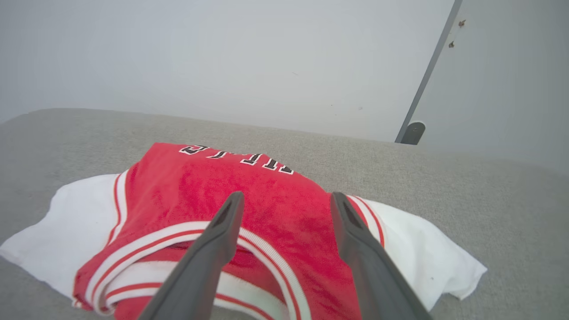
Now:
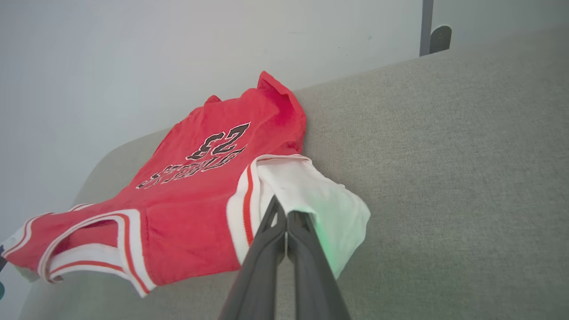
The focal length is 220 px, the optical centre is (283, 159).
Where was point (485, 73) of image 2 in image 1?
[462, 182]
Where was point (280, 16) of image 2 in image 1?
[289, 54]
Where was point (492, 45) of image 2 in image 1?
[468, 158]
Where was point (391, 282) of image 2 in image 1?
out of view
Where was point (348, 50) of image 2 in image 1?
[338, 110]
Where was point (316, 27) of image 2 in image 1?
[318, 78]
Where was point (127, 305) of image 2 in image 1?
out of view
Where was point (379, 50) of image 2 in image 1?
[364, 122]
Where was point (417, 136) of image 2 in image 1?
hidden
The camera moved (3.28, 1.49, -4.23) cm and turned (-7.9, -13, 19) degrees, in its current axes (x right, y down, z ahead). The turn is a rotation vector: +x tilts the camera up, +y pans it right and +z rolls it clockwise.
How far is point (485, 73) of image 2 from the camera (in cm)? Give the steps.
Same point in image 1: (462, 182)
Lens distortion: too large to triangulate
Estimated depth ≈ 26.1 cm
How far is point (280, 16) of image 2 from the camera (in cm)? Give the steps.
Same point in image 1: (289, 54)
Lens distortion: small
With the camera's turn undone = (289, 54) rotated by (7.9, 13, -19) degrees = (298, 8)
Parallax in x = 298 - 280 = 18 px
Pixels from centre = 298 - 283 = 15 px
Depth = (focal length * move right - pixels from centre * move ahead) / parallax = (220 * 3.28 - 15 * (-4.23)) / 18 = (721.6 - (-63.45)) / 18 = 785.05 / 18 = 43.6 cm
